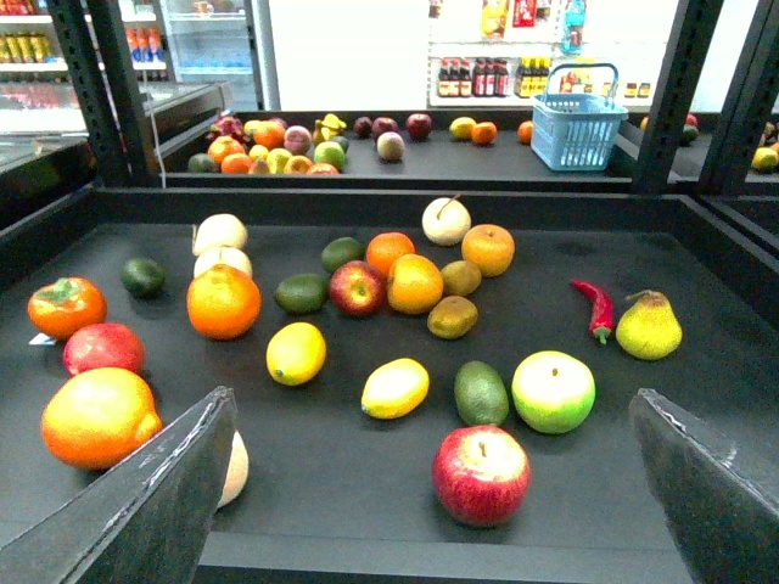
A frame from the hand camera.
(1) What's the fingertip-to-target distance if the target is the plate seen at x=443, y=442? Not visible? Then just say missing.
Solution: missing
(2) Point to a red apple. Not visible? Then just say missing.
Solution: x=480, y=472
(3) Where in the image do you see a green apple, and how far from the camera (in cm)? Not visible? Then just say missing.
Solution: x=551, y=391, 50.6 cm
